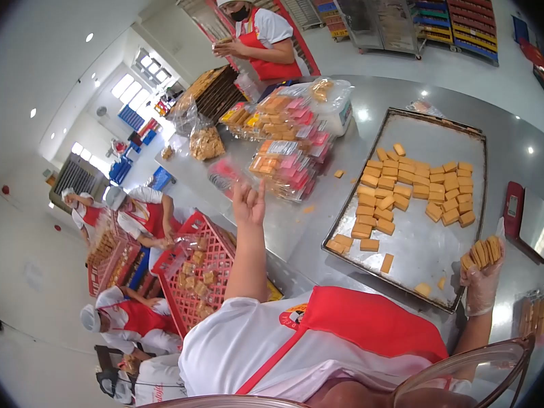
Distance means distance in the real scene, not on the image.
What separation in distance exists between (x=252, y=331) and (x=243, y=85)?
1046 mm

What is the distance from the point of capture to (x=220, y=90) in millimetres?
1006

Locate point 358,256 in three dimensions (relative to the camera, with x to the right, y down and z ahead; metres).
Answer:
(0.173, 0.104, 0.383)

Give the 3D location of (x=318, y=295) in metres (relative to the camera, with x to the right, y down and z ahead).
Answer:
(0.071, 0.137, 0.286)

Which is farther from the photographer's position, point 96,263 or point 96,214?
point 96,214

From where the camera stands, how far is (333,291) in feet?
0.979

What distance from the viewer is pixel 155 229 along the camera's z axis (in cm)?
142.5

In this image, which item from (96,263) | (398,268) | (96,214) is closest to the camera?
(398,268)

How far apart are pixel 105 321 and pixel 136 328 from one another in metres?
0.302

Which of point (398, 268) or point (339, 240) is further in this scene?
point (339, 240)

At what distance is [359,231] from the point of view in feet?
1.291

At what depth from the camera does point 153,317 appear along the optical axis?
1.160m

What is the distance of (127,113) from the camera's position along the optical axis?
5306mm

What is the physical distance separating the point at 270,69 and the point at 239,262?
41.72 inches

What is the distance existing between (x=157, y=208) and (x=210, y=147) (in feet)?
2.727

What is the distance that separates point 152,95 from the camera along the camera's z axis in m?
4.980

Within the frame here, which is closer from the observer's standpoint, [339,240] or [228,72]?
[339,240]

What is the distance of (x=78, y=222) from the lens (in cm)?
171.4

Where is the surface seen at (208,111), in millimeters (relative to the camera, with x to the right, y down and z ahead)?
(-340, -503, 1017)

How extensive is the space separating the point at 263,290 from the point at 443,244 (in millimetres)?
396

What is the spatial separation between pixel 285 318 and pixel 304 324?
0.097ft

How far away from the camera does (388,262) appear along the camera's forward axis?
13.65 inches

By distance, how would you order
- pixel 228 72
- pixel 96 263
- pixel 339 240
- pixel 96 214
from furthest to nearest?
1. pixel 96 214
2. pixel 96 263
3. pixel 228 72
4. pixel 339 240
